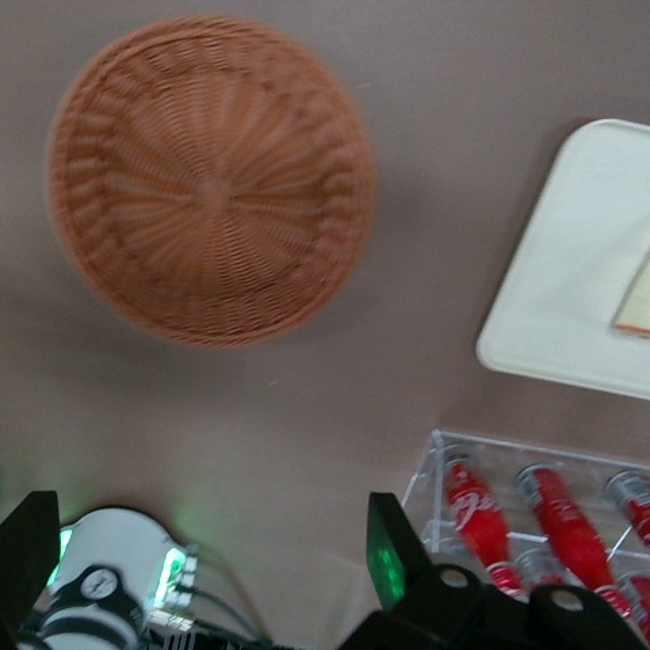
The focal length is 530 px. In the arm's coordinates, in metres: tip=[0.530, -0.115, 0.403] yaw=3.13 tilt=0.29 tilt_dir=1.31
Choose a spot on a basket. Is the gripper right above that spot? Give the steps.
Basket: pixel (214, 178)
Where the gripper would land: (271, 212)
Gap right in the image ≈ -0.055 m
Gap up in the image ≈ 0.033 m
Image right, in the arm's axes = (cos(yaw), sin(yaw)) = (cos(3.13), sin(3.13)) = (-1.000, 0.012)
Image up, in the arm's axes = (-sin(yaw), cos(yaw)) = (-0.012, -1.000)
Move = gap right × image right + gap up × image up = -0.055 × (-1.000, 0.012) + 0.033 × (-0.012, -1.000) = (0.055, -0.034) m
New position = tip + move = (0.530, -0.115) + (0.055, -0.034) = (0.585, -0.149) m
Distance to move = √(0.055² + (-0.034)²) = 0.065 m
Lined up (within 0.02 m)? 0.065 ≥ 0.02, so no
